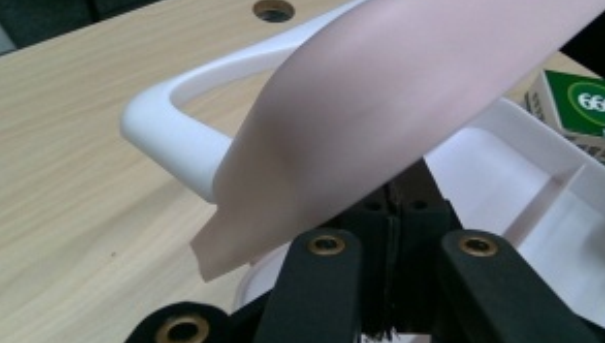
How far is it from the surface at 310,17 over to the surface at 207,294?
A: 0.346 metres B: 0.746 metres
A
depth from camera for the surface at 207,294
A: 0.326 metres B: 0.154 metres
A
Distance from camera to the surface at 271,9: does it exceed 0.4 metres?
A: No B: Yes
B
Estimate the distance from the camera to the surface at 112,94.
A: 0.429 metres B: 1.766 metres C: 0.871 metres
A
